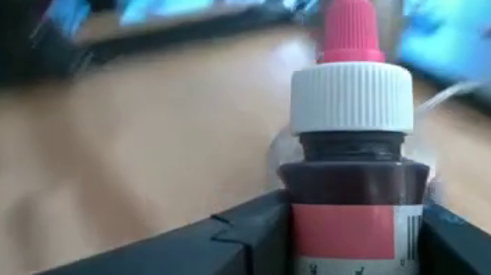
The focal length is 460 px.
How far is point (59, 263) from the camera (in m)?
0.295
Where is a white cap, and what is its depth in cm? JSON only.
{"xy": [352, 96], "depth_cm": 8.5}
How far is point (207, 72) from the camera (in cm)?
54.3
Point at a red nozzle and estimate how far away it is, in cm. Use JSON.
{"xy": [349, 29], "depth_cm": 9.1}
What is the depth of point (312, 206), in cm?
8.4
